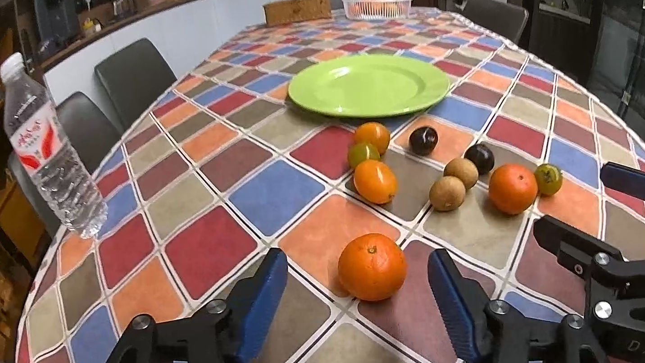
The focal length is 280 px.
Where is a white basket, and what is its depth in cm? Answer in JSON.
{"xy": [364, 6], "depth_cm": 81.2}
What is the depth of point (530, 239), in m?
0.181
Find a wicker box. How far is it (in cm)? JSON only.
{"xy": [311, 6], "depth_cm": 87.8}
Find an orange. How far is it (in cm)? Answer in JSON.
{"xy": [371, 265], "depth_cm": 14.5}
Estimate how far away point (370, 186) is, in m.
0.204
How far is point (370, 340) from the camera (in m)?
0.140
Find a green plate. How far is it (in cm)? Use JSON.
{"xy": [356, 86], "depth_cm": 38.0}
